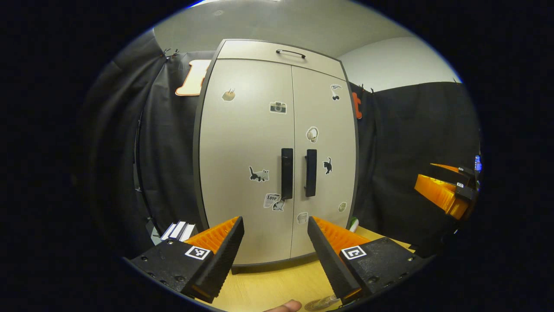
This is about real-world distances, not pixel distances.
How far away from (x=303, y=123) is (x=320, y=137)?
0.225ft

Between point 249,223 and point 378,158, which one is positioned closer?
point 249,223

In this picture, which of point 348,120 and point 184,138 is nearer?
point 348,120

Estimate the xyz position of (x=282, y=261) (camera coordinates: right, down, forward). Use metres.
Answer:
(0.023, 0.438, 0.383)

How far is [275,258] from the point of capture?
0.374m

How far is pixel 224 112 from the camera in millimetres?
314

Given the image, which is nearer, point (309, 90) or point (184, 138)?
point (309, 90)

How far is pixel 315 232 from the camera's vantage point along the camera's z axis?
11.2cm

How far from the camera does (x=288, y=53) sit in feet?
1.179

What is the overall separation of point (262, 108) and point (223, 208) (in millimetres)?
317

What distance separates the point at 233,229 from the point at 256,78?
40.4 centimetres

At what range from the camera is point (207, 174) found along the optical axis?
307mm

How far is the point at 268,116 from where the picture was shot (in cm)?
35.0

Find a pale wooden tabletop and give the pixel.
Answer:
(277, 283)

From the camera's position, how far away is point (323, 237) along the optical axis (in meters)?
0.094

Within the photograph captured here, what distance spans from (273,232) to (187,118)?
0.665 m

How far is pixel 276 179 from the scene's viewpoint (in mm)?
361

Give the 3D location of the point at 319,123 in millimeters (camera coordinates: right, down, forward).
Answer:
(129, -119, 390)

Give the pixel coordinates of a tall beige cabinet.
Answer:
(247,173)
